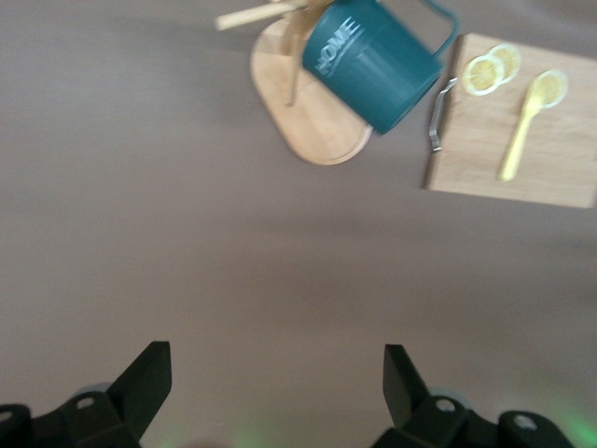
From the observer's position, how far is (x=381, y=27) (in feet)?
0.914

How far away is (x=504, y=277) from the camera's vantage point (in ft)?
2.278

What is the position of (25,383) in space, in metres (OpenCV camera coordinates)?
(-0.460, 0.259, 0.599)

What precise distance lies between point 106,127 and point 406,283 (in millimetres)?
549

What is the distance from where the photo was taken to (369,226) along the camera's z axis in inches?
24.35

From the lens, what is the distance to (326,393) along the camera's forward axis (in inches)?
27.70

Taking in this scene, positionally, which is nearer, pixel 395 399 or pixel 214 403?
pixel 395 399

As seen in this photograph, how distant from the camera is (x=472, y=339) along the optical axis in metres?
0.724

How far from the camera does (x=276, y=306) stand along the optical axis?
2.078 feet

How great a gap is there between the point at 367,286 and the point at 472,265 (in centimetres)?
20.5

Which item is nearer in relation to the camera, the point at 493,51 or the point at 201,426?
the point at 493,51

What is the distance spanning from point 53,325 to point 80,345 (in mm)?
54

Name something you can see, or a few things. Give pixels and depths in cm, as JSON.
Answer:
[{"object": "rack", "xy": [312, 121], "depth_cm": 54.5}, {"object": "board", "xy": [550, 158], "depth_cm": 62.1}, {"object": "cup", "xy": [372, 58], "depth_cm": 28.1}]

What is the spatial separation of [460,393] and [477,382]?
4.3 centimetres

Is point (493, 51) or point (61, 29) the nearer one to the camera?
point (61, 29)

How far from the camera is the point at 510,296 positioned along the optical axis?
27.92 inches

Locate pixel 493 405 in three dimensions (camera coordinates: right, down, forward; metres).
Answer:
(0.423, 0.390, 0.787)

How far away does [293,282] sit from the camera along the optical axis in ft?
2.050
